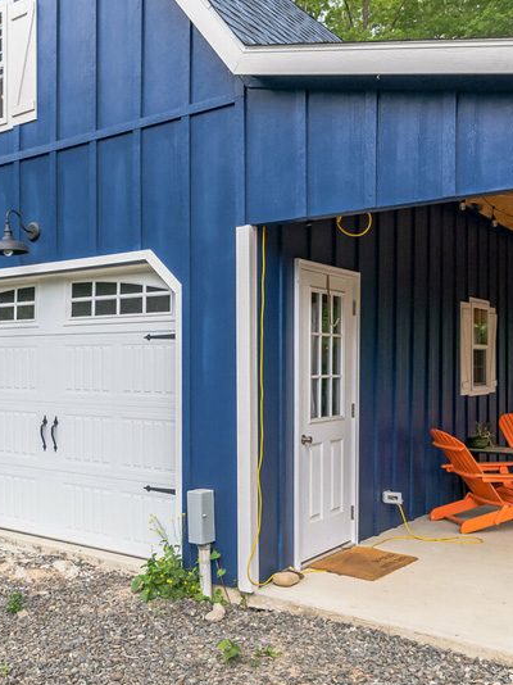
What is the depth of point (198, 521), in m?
4.582
